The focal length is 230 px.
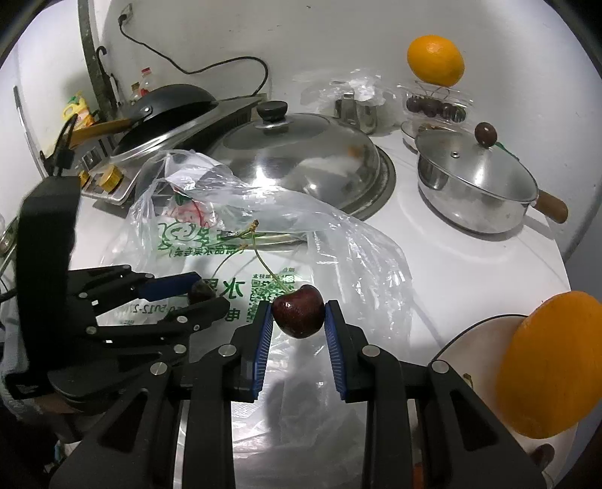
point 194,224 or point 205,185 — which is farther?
point 194,224

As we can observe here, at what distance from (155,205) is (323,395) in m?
0.250

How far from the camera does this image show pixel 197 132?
32.0 cm

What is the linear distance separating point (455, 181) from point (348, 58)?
39.5 centimetres

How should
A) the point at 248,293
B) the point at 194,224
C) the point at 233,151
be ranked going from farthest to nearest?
1. the point at 233,151
2. the point at 194,224
3. the point at 248,293

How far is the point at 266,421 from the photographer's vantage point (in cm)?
11.9

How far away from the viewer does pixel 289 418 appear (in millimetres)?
120

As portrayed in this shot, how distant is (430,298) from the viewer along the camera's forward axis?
0.543 ft

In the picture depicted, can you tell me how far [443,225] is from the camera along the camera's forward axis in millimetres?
218

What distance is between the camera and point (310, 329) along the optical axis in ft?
0.369

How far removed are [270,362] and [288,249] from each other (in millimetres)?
108

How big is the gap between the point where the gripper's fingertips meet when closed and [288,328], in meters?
0.019

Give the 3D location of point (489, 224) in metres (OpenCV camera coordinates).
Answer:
(0.198, -0.022, 0.177)

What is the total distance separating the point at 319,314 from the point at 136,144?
42.5 centimetres

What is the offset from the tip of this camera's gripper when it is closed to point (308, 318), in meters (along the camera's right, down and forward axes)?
(0.005, -0.001, -0.018)

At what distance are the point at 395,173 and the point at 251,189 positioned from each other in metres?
0.211

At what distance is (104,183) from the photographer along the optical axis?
23.5 cm

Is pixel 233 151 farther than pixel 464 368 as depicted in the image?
Yes

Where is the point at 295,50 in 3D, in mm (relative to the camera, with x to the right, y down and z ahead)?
(-4, -453, 394)

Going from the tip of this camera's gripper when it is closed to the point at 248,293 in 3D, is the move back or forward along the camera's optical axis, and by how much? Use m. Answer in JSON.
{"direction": "forward", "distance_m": 0.064}

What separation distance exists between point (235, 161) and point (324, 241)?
172 millimetres

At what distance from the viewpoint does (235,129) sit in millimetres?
316

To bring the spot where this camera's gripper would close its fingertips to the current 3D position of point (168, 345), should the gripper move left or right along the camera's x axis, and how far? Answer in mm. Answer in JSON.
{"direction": "left", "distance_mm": 75}

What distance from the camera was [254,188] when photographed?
0.182m

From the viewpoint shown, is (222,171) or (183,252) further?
(183,252)

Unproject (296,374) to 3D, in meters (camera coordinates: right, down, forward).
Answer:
(0.000, 0.087, 0.141)

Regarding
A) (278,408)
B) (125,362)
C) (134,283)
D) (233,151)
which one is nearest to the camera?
(125,362)
